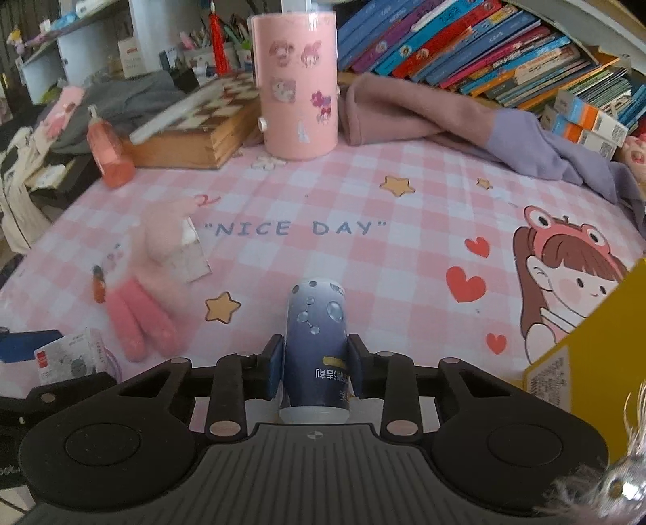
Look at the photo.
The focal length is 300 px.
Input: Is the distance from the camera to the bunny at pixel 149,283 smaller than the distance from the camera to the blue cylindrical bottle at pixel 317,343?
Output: No.
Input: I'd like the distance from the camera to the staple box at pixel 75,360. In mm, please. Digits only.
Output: 119
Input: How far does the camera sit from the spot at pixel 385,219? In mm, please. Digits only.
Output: 248
